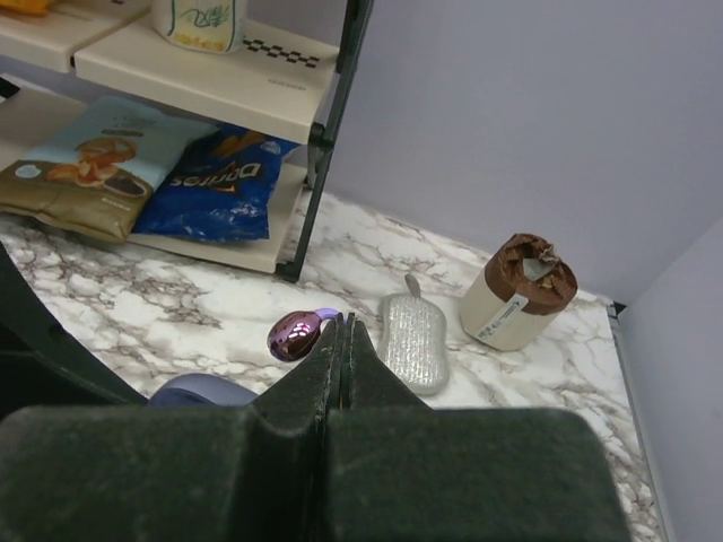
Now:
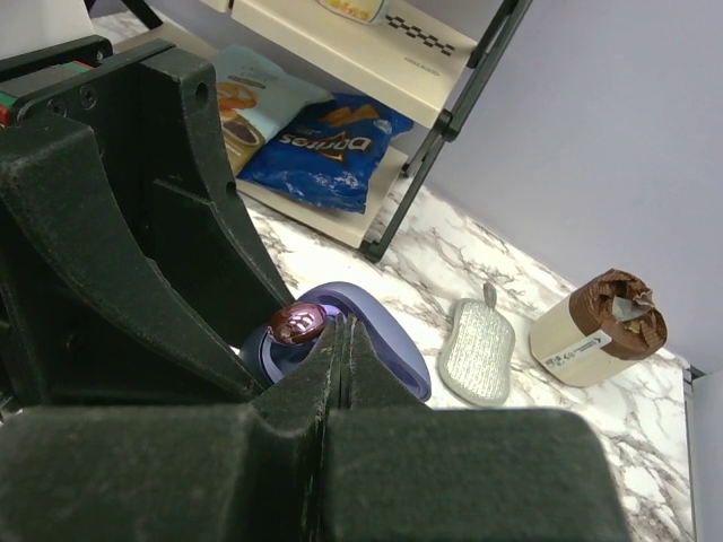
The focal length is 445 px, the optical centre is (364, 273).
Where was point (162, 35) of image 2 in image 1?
[18, 102]
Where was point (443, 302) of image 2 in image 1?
[370, 303]
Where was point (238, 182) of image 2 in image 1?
[136, 236]
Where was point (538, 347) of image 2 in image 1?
[469, 322]
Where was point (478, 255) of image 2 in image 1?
[396, 249]
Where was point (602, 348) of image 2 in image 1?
[523, 310]
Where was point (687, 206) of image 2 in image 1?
[569, 159]
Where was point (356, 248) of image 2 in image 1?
[272, 273]
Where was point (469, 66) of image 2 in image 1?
[337, 72]
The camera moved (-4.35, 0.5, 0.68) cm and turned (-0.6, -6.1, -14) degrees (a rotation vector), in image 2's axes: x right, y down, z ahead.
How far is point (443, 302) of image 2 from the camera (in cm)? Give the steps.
Same point in image 1: (370, 303)
Lens distortion: small
Corrected for the turn = (370, 303) rotated by (0.6, 6.1, 14) degrees = (410, 305)
Parallax in x = 410 - 443 = -33 px
Pixels from centre = 410 - 364 = 46 px
Depth = (focal length * move right - pixels from centre * move ahead) / parallax = (445 * (-4.35) - 46 * 0.68) / (-33) = (-1935.75 - 31.28) / (-33) = -1967.03 / (-33) = 59.6 cm
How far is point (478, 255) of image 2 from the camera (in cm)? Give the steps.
Same point in image 1: (396, 249)
Lens distortion: small
Corrected for the turn = (396, 249) rotated by (0.6, 6.1, 14) degrees = (449, 258)
Parallax in x = 449 - 478 = -29 px
Pixels from centre = 449 - 364 = 85 px
Depth = (focal length * move right - pixels from centre * move ahead) / parallax = (445 * (-4.35) - 85 * 0.68) / (-29) = (-1935.75 - 57.8) / (-29) = -1993.55 / (-29) = 68.7 cm
